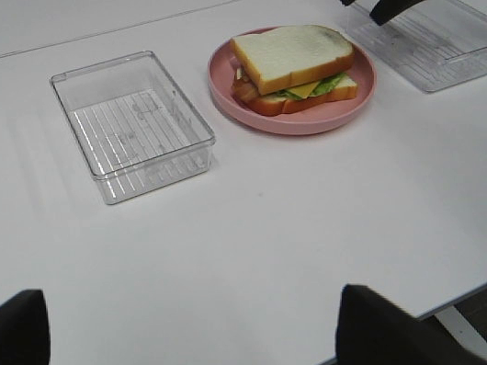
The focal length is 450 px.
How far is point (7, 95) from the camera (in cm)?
60.7
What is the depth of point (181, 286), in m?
0.41
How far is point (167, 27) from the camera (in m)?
0.71
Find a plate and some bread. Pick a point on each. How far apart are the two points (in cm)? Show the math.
Plate: pixel (328, 116), depth ≈ 54.9 cm
Bread: pixel (281, 58), depth ≈ 54.4 cm
Difference in the image plane ≈ 8.9 cm
Depth difference = 54.9 − 54.4 = 0.5 cm
Straight-line distance = √(difference in the image plane² + depth difference²) = √(8.9² + 0.5²) = 8.9 cm
